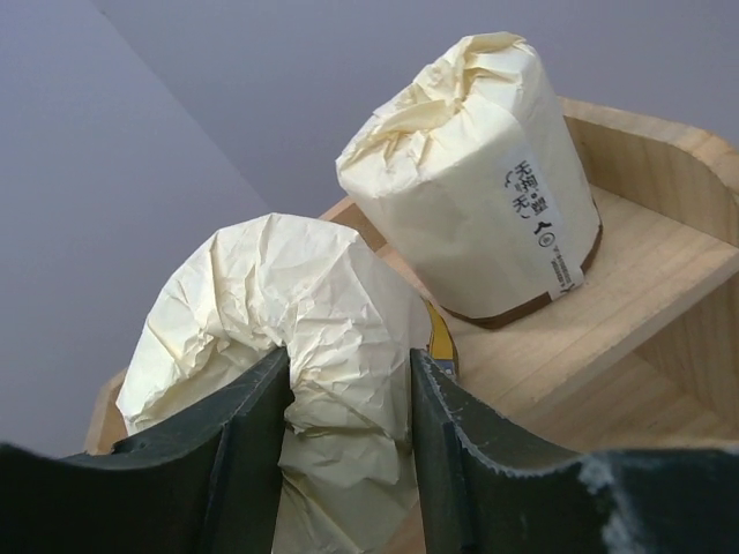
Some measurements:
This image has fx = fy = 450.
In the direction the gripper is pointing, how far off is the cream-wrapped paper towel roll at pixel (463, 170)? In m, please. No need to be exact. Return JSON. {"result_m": 0.08}
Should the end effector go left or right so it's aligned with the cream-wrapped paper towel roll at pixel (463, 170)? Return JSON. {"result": "right"}
